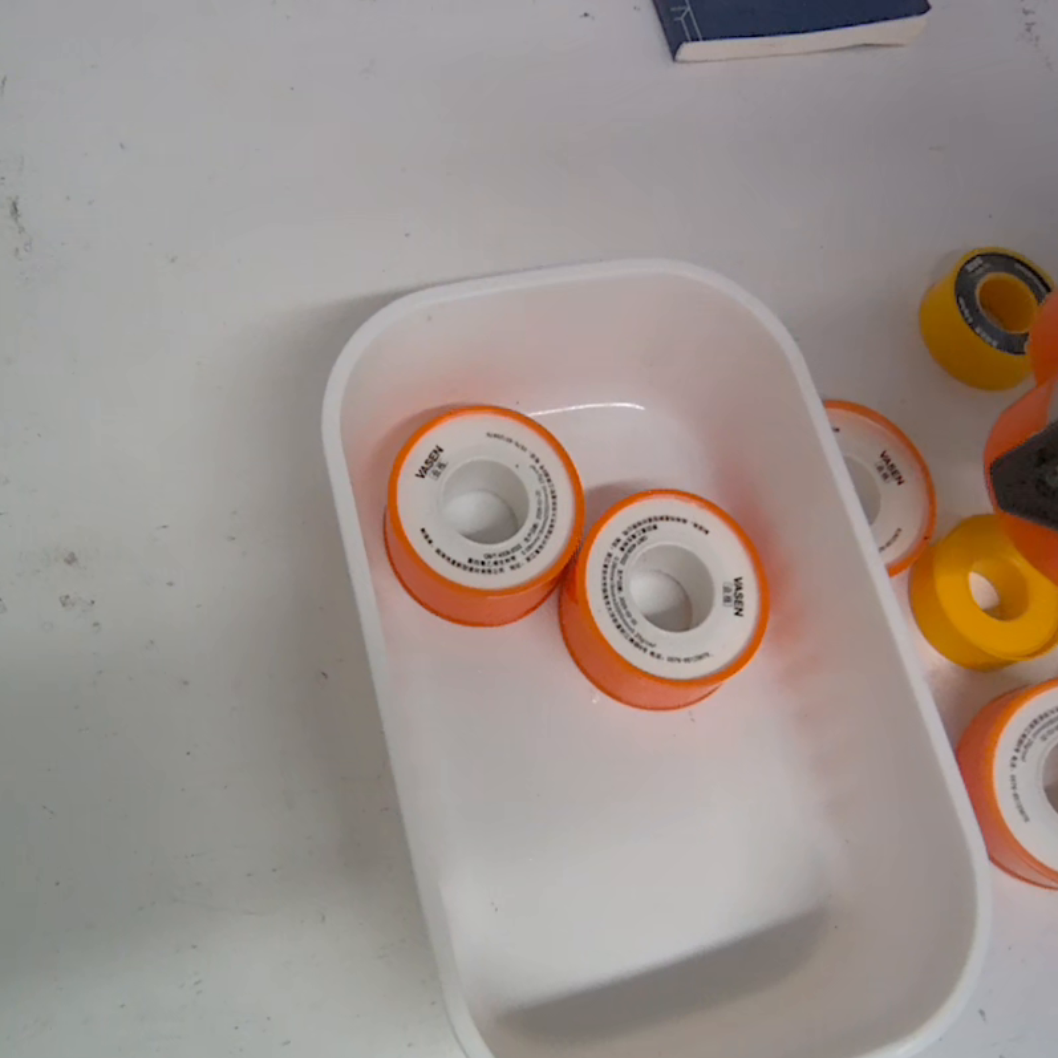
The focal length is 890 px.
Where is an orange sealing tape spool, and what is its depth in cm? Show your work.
Pixel: (487, 483)
Edges: (474, 626), (494, 408)
Size in pixels = √((494 − 474)² + (626 − 408)²) = 219 px
True size ≈ 7.5 cm
Distance = focal length × true size / size in pixels = 890 × 7.5 / 219 = 30.5 cm
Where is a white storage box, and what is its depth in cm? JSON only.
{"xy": [700, 882], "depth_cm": 31.0}
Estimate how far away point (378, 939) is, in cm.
29.4
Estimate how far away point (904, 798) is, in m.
0.282
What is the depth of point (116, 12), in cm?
38.4
